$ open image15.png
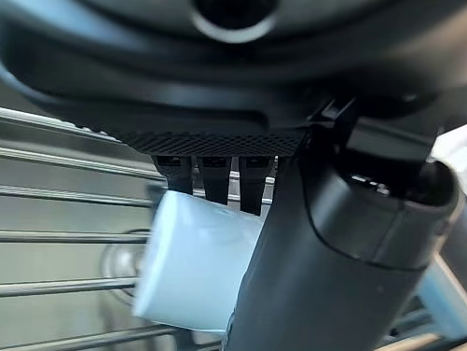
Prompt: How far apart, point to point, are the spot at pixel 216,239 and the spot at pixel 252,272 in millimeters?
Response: 58

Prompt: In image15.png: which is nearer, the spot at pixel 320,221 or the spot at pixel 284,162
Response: spot at pixel 320,221

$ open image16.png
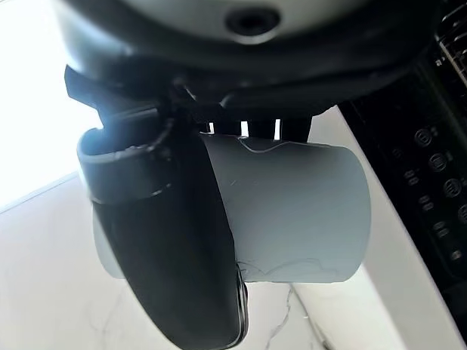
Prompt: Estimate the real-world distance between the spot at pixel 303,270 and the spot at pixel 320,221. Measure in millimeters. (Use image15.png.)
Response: 12

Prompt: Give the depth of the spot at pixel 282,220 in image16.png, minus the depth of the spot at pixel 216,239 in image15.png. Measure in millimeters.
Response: -48

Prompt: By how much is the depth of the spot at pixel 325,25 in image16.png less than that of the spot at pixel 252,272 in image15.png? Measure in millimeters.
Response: 31

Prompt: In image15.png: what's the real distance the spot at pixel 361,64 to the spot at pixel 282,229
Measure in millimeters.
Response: 36

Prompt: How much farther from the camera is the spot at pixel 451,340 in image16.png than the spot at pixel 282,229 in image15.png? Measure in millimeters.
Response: 103

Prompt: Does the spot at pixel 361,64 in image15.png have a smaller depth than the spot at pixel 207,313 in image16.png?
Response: Yes

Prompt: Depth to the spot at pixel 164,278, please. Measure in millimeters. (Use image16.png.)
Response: 68

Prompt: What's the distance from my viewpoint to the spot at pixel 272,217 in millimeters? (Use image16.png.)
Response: 84

